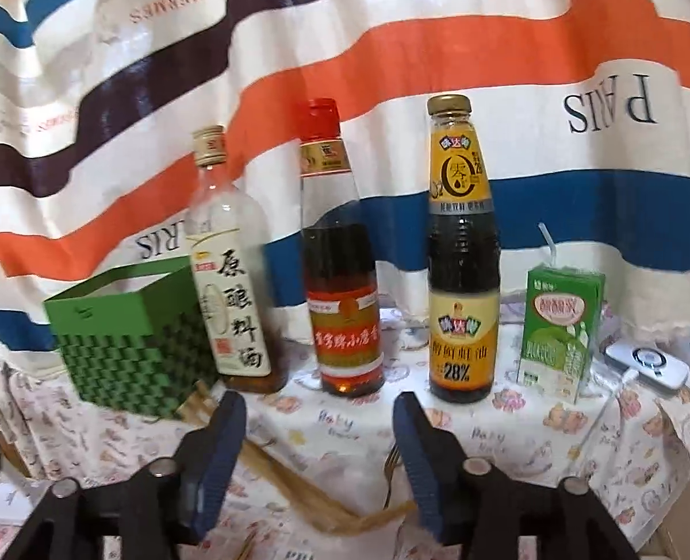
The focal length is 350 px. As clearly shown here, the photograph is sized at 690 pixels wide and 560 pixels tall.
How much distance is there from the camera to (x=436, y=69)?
9.14 inches

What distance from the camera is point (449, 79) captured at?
0.234 meters

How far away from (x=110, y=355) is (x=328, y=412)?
0.217 metres

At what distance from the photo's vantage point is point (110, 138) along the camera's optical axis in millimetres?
285

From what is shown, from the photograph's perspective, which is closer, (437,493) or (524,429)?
(437,493)

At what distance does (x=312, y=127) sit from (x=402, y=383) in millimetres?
238

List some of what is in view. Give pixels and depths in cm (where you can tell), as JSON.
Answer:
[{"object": "clear bottle", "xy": [231, 277]}, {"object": "red-capped bottle", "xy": [343, 288], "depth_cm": 27.8}, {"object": "green checkered box", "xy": [133, 346], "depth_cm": 26.8}, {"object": "green drink carton", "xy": [559, 334], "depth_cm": 25.1}, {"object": "striped cloth curtain", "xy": [438, 35], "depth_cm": 22.1}, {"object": "yellow-labelled dark bottle", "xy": [464, 265], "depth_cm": 24.4}]

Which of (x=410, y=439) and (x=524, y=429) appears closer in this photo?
(x=410, y=439)

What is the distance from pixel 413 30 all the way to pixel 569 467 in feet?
1.321

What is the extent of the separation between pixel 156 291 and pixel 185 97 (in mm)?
211

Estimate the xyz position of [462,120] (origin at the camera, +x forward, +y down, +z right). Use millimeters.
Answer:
(226, -116, 85)

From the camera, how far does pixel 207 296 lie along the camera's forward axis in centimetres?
30.2

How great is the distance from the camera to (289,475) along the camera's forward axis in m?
0.246

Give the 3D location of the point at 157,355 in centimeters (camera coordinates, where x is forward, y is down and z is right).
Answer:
(26.6, 6.3, -16.0)

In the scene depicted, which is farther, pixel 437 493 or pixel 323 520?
pixel 323 520

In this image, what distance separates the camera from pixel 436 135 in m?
0.234

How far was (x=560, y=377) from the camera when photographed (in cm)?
25.2

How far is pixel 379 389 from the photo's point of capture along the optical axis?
1.026ft
